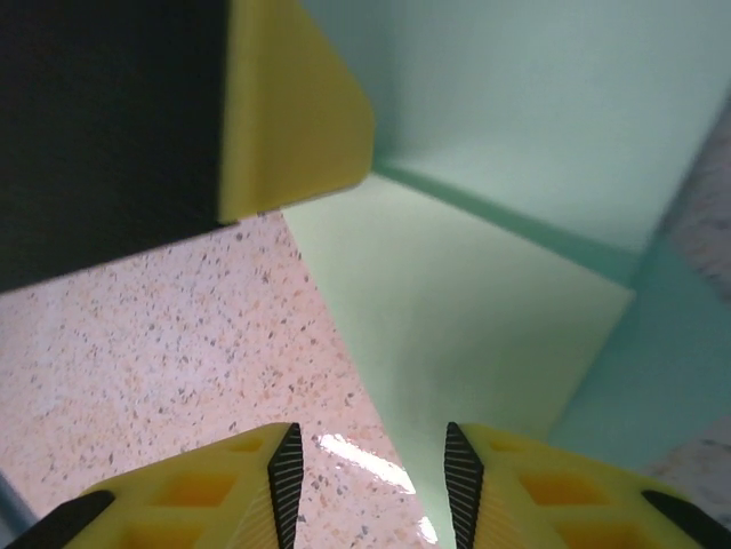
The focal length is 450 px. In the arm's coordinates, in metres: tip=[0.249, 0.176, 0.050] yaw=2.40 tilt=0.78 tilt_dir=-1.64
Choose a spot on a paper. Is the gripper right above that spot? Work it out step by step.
Paper: pixel (465, 323)
Spot straight below the gripper: (445, 416)
Gap right in the image ≈ 0.009 m
Gap up in the image ≈ 0.026 m
Image right, in the arm's axes = (cos(yaw), sin(yaw)) = (cos(2.40), sin(2.40)) = (-0.737, 0.675)
Image up, in the arm's axes = (-sin(yaw), cos(yaw)) = (-0.675, -0.737)
Move = gap right × image right + gap up × image up = 0.009 × (-0.737, 0.675) + 0.026 × (-0.675, -0.737) = (-0.024, -0.013) m
Goal = tip + move = (0.249, 0.176) + (-0.024, -0.013) = (0.225, 0.163) m
Length of the move = √((-0.024)² + (-0.013)²) = 0.027 m
Lined up (within 0.02 m)? 0.027 ≥ 0.02, so no
